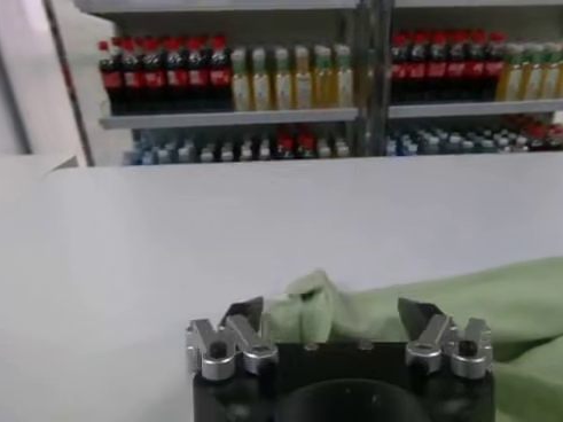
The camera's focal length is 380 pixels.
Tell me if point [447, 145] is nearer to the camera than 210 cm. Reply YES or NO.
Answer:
YES
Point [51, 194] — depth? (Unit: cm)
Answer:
Around 50.5 cm.
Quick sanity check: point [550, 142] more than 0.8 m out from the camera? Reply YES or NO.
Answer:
YES
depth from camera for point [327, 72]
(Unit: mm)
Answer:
I'd estimate 1321 mm.
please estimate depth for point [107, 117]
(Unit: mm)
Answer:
1342 mm.
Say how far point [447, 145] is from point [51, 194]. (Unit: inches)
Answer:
I'd say 51.8 in.
